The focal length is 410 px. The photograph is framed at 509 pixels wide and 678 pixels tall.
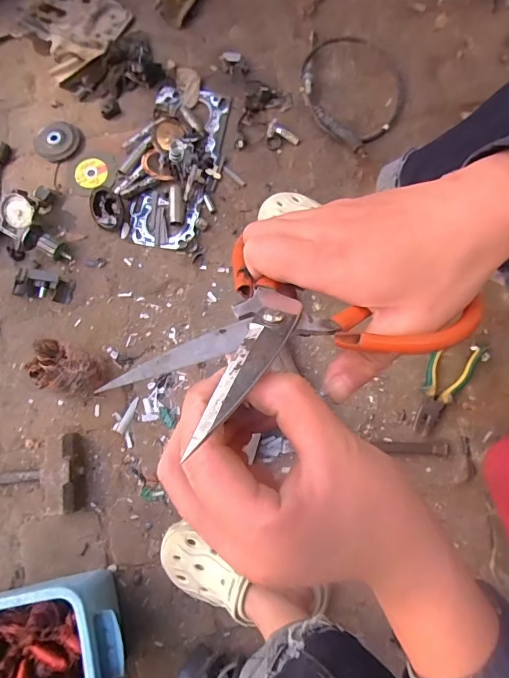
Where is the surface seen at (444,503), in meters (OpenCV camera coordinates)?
(0.317, 0.274, 0.683)

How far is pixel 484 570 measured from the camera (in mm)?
662

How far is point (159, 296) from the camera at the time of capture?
764mm

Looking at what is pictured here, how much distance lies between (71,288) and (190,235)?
240 millimetres

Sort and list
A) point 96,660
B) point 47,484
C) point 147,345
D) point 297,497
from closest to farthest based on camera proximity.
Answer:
1. point 297,497
2. point 96,660
3. point 47,484
4. point 147,345

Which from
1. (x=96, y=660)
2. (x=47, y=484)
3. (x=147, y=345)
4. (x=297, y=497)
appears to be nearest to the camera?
(x=297, y=497)

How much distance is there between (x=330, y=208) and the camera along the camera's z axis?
0.23 m

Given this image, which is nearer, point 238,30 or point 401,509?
point 401,509

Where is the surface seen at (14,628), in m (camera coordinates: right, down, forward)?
(-0.325, 0.392, 0.559)

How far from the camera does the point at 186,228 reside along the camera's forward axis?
768 mm

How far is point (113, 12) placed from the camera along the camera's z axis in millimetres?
811

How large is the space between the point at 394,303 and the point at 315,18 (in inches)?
34.72

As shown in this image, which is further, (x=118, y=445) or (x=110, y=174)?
(x=110, y=174)

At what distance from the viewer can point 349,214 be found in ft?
0.73

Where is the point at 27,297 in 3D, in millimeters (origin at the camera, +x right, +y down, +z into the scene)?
(-408, -75, 748)

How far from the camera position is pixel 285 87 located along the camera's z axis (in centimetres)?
80.5

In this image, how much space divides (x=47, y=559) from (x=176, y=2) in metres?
1.07

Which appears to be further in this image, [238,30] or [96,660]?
[238,30]

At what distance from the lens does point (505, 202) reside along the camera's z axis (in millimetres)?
201

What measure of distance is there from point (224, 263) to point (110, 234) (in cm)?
22.1

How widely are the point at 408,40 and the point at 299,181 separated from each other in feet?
1.21

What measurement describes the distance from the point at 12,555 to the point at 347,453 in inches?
29.67

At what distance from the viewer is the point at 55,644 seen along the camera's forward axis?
577 mm
